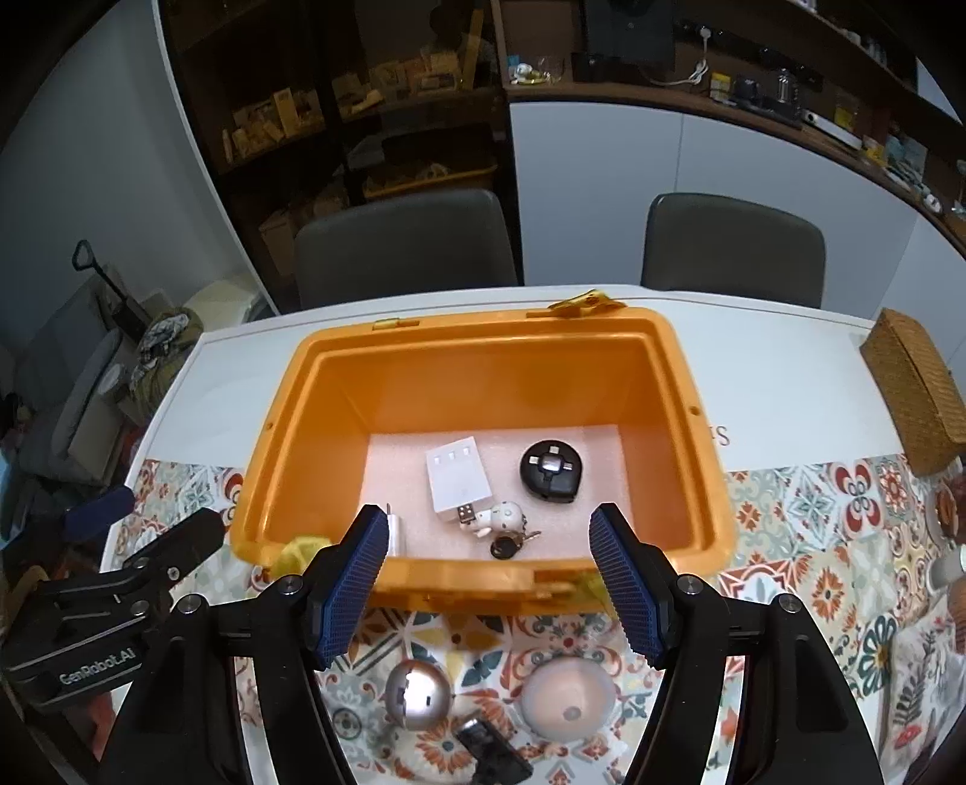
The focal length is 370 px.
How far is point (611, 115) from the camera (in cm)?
56.7
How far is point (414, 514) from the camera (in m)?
0.33
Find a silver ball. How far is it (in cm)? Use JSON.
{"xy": [417, 688], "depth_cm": 22.2}
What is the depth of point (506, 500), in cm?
32.7
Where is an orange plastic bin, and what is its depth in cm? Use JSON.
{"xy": [464, 374], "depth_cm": 30.1}
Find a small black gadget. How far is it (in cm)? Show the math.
Position in the image: (551, 467)
Edges: (520, 464), (581, 476)
Size in pixels = √((581 - 520)² + (476 - 464)²) = 62 px
Real size ≈ 5.2 cm
Depth = focal length × real size / size in pixels = 370 × 5.2 / 62 = 31.0 cm
